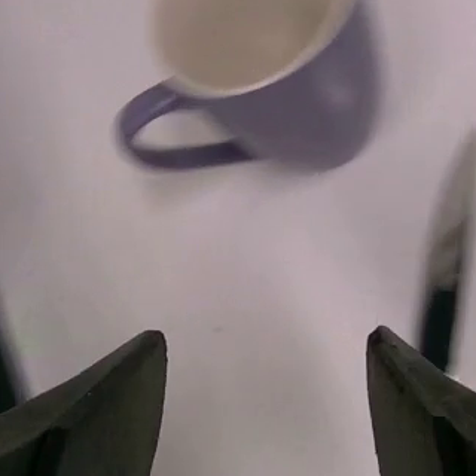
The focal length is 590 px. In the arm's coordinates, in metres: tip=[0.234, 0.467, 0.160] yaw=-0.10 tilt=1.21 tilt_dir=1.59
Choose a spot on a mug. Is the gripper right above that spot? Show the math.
Mug: pixel (287, 31)
Where the gripper would land: (366, 391)
Error right in the image ≈ -0.014 m
Error up in the image ≈ 0.151 m
Image right, in the arm's axes = (cos(yaw), sin(yaw)) = (cos(-0.10), sin(-0.10)) = (0.995, -0.100)
Image up, in the arm's axes = (-sin(yaw), cos(yaw)) = (0.100, 0.995)
Move = error right × image right + error up × image up = -0.014 × (0.995, -0.100) + 0.151 × (0.100, 0.995) = (0.001, 0.152) m
New position = tip + move = (0.234, 0.467) + (0.001, 0.152) = (0.235, 0.619) m
Distance to move = √(0.001² + 0.152²) = 0.152 m
Lined up (within 0.02 m)? 0.152 ≥ 0.02, so no
